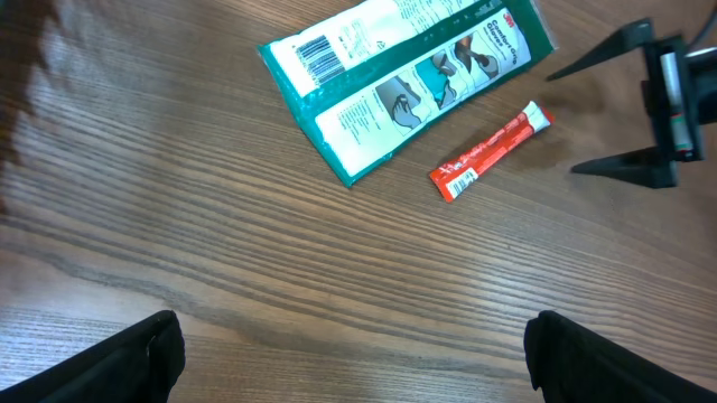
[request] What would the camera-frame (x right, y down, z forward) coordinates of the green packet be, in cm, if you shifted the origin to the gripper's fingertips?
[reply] (2.6, -15.8, 23.3)
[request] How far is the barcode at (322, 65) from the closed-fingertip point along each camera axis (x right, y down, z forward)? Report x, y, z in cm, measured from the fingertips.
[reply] (-3.1, -15.2, 21.7)
